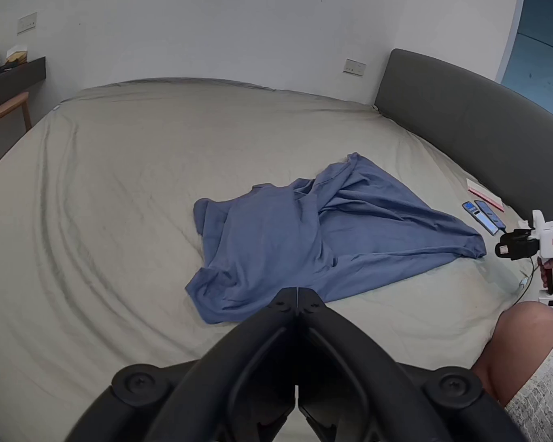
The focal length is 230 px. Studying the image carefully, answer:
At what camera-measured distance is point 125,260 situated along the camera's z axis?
303 mm

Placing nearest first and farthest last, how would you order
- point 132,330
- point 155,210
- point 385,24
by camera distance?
point 132,330 → point 155,210 → point 385,24

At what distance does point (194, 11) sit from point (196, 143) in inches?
35.72

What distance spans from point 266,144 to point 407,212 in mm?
436

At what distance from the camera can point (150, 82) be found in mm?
1000

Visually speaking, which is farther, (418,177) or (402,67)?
(402,67)

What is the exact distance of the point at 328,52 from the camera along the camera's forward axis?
1.151 metres

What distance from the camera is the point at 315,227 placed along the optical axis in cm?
36.6

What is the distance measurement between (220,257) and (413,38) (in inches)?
69.11

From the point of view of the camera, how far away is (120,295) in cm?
26.2

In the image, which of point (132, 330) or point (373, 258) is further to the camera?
point (373, 258)

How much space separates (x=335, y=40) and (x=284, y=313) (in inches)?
61.85

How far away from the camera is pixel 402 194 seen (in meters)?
0.576

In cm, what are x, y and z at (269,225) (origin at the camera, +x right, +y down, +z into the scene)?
(-1.1, 0.6, 35.0)

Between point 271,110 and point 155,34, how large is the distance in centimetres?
80.7

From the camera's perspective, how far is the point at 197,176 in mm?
482

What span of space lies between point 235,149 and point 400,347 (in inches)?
22.85

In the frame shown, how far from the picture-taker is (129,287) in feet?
0.904

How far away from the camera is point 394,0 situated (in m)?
0.902

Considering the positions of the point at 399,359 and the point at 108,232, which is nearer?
the point at 399,359

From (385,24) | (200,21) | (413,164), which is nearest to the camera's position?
(413,164)

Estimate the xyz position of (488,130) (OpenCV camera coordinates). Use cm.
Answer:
(101.3, -40.4, 71.5)

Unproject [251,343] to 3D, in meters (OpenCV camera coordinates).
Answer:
(-0.009, 0.042, 0.072)
